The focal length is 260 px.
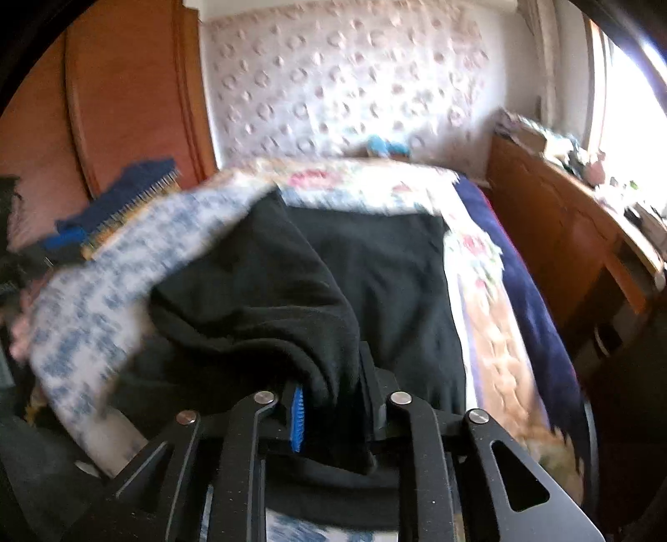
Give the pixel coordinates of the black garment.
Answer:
(292, 292)

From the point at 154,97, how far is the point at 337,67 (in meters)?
1.329

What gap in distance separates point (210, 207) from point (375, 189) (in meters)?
0.837

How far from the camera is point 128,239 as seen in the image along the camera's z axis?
40.1cm

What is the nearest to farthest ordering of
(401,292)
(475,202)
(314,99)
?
(401,292)
(475,202)
(314,99)

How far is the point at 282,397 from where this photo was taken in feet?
0.269

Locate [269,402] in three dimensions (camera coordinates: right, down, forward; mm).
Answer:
(-20, 38, 76)

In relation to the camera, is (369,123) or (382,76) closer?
(382,76)

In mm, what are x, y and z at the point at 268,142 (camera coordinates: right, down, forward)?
(-541, -1225, 1932)

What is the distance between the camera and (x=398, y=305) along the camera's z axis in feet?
0.774

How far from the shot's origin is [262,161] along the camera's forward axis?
1.420 metres

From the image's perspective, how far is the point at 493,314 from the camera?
0.563 metres

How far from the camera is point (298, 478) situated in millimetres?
146

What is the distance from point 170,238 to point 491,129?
2221mm

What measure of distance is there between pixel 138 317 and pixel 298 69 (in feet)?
6.806

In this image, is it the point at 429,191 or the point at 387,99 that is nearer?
the point at 429,191

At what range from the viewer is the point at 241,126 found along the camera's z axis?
183.5cm

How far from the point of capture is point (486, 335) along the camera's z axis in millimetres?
517
